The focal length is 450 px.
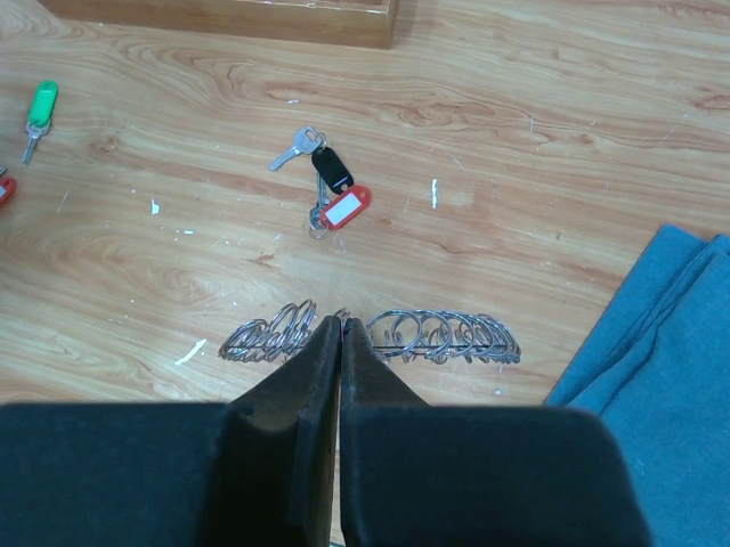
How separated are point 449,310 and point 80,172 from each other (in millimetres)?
367

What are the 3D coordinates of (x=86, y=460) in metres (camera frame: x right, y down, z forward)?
(-0.019, 0.013, 0.031)

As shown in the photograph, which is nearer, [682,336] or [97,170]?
[682,336]

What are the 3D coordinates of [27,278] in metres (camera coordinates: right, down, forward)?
(-0.309, 0.007, 0.407)

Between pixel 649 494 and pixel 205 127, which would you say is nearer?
pixel 649 494

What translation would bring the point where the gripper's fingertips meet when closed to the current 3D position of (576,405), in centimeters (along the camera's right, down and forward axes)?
(16.6, 8.0, 17.9)

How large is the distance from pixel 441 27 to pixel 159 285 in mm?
346

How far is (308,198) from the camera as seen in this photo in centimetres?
39.1

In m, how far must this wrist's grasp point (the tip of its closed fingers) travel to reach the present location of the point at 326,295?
0.228

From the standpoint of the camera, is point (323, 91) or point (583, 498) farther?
point (323, 91)

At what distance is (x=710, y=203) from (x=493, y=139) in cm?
18.0

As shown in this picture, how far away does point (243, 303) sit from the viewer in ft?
1.253

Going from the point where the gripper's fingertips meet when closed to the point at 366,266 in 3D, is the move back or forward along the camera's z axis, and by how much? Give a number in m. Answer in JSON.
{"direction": "forward", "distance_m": 0.227}

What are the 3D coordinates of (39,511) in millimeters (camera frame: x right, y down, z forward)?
(-21, 16, 29)

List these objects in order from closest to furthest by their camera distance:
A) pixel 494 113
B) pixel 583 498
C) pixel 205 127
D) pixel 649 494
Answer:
1. pixel 583 498
2. pixel 649 494
3. pixel 494 113
4. pixel 205 127

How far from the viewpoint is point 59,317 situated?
39.8 cm

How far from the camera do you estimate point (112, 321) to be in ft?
1.286

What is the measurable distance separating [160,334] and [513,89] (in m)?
0.377

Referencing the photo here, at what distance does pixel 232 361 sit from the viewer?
1.230ft

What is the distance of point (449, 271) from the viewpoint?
368 millimetres

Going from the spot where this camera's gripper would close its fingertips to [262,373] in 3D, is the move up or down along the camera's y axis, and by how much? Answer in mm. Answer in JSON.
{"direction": "down", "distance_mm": 66}

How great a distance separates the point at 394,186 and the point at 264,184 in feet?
0.381

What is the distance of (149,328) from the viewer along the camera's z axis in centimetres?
38.7

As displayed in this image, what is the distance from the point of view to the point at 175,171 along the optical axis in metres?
0.408

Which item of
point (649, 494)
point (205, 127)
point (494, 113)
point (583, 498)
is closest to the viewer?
point (583, 498)

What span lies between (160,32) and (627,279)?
0.484 metres

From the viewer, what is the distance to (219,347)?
37.8 cm
